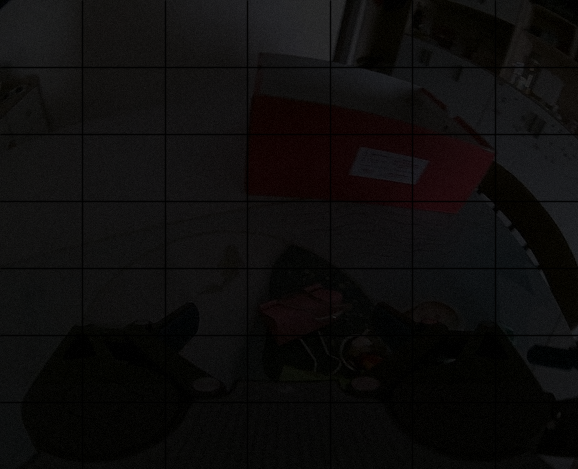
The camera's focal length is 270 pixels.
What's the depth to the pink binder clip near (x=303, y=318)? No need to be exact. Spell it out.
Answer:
Sixteen centimetres
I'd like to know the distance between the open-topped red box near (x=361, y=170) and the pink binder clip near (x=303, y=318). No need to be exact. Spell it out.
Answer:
Fifteen centimetres
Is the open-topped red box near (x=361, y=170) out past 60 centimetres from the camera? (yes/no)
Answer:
No
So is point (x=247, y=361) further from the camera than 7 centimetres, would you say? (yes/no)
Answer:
Yes
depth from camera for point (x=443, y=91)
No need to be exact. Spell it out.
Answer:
One hundred fifty-six centimetres
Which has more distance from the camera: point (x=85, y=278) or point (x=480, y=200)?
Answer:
Point (x=480, y=200)
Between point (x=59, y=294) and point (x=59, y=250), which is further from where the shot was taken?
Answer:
Point (x=59, y=250)
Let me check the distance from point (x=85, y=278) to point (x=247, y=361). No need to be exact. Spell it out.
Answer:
Fifteen centimetres
